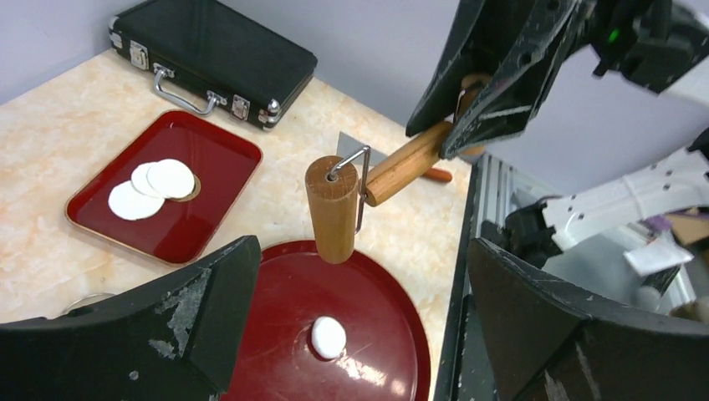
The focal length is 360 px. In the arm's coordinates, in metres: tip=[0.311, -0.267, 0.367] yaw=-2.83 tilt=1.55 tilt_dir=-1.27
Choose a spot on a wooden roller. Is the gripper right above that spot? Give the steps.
Wooden roller: pixel (333, 196)
Going straight down, the gripper lands at: (258, 399)
Offset right in the picture ≈ -0.006 m, ignoring height (the point only appears right of the landing spot because of the viewpoint)
Offset up in the picture ≈ 0.045 m
Picture right, in the arm's axes = (cos(yaw), sin(yaw)) = (cos(-2.83), sin(-2.83)) = (-0.952, -0.307)
Picture up, in the arm's axes = (-sin(yaw), cos(yaw)) = (0.307, -0.952)
Move = offset right × picture right + offset up × picture up = -0.006 × (-0.952, -0.307) + 0.045 × (0.307, -0.952) = (0.020, -0.041) m
New position = tip + move = (0.311, -0.267) + (0.020, -0.041) = (0.331, -0.308) m
Length of the move = √(0.020² + (-0.041)²) = 0.046 m
Lined up (within 0.02 m)? 0.046 ≥ 0.02, so no
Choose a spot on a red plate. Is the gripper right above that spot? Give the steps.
Red plate: pixel (170, 236)
Going straight down, the gripper lands at: (258, 399)
Offset right in the picture ≈ -0.147 m
Offset up in the picture ≈ 0.180 m
Picture right, in the arm's axes = (cos(yaw), sin(yaw)) = (cos(-2.83), sin(-2.83)) = (-0.952, -0.307)
Picture up, in the arm's axes = (-sin(yaw), cos(yaw)) = (0.307, -0.952)
Move = offset right × picture right + offset up × picture up = -0.147 × (-0.952, -0.307) + 0.180 × (0.307, -0.952) = (0.195, -0.126) m
New position = tip + move = (0.311, -0.267) + (0.195, -0.126) = (0.506, -0.393) m
Length of the move = √(0.195² + (-0.126)²) = 0.232 m
Lined up (within 0.02 m)? 0.232 ≥ 0.02, so no
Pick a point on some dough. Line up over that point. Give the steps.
Dough: pixel (328, 337)
Going straight down, the gripper lands at: (258, 399)
Offset right in the picture ≈ 0.074 m
Offset up in the picture ≈ 0.073 m
Picture right, in the arm's axes = (cos(yaw), sin(yaw)) = (cos(-2.83), sin(-2.83)) = (-0.952, -0.307)
Picture up, in the arm's axes = (-sin(yaw), cos(yaw)) = (0.307, -0.952)
Move = offset right × picture right + offset up × picture up = 0.074 × (-0.952, -0.307) + 0.073 × (0.307, -0.952) = (-0.048, -0.092) m
New position = tip + move = (0.311, -0.267) + (-0.048, -0.092) = (0.263, -0.359) m
Length of the move = √((-0.048)² + (-0.092)²) = 0.104 m
Lined up before moving (within 0.02 m)? 0.104 ≥ 0.02, so no
